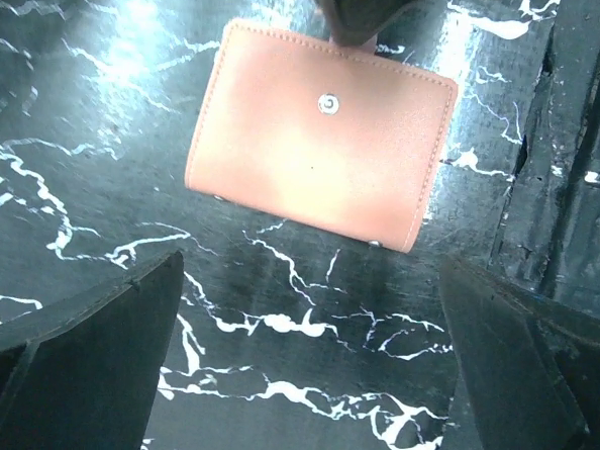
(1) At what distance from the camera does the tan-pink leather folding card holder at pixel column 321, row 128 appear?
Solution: roughly 18.7 cm
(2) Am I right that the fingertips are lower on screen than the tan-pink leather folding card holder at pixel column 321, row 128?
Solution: yes
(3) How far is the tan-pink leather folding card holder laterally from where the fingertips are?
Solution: right by 0.5 cm
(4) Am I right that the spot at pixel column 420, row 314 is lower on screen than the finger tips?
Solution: yes
